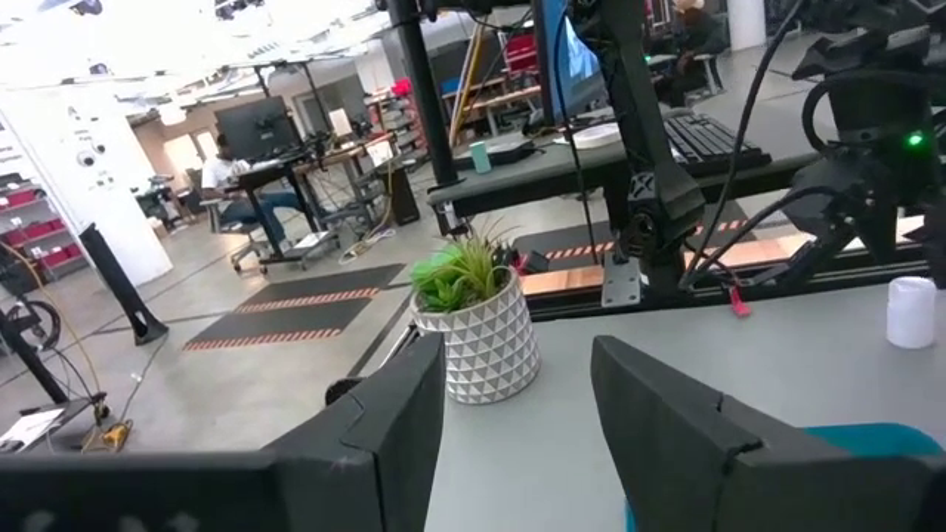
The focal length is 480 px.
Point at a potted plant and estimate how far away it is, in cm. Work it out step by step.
Position in the image: (467, 300)
Edges: (444, 250), (510, 395)
Size in pixels = √((510 − 444)² + (395 − 250)²) = 159 px
Real size ≈ 17.8 cm
Depth = focal length × real size / size in pixels = 480 × 17.8 / 159 = 53.7 cm
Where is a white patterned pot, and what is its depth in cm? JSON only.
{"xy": [488, 331], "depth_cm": 50.6}
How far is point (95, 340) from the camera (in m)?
3.77
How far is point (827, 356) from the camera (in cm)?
45.5
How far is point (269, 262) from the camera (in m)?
4.12
